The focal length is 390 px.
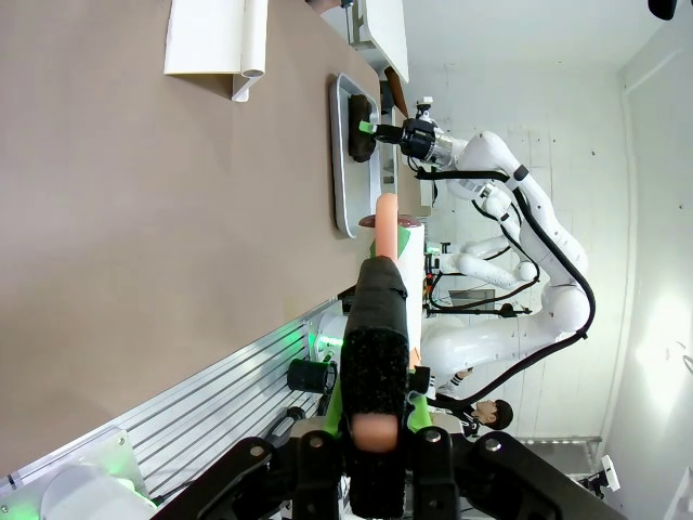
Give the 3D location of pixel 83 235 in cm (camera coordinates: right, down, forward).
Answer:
(-22.6, -2.6, 28.4)

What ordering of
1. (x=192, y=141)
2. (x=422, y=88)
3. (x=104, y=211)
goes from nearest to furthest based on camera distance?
(x=104, y=211) → (x=192, y=141) → (x=422, y=88)

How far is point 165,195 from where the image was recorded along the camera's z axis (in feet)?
1.239

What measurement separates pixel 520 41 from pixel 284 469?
3475 mm

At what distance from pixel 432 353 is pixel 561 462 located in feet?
12.474

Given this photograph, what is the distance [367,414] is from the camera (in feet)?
0.334

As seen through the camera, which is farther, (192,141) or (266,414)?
(266,414)

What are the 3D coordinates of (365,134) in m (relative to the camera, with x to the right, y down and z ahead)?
(0.043, -0.306, 0.883)

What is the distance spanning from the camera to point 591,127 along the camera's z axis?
2.953 m

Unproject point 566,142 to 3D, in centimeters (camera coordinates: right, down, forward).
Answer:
(201.3, -113.0, 307.9)

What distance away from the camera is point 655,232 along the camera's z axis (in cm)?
256.1

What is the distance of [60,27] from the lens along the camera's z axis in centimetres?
22.4

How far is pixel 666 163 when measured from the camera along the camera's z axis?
2.243 m

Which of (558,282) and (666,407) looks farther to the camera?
(666,407)

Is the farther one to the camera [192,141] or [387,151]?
[387,151]

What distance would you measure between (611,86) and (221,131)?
379.9 cm

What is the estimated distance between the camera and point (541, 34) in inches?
95.93

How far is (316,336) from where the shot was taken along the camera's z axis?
1.048 m

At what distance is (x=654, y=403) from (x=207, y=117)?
144.64 inches

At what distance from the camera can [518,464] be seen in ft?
0.269

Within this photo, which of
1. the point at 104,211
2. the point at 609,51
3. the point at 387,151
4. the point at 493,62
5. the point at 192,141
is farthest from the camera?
the point at 493,62

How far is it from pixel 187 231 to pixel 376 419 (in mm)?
371

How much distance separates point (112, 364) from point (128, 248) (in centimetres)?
11.1
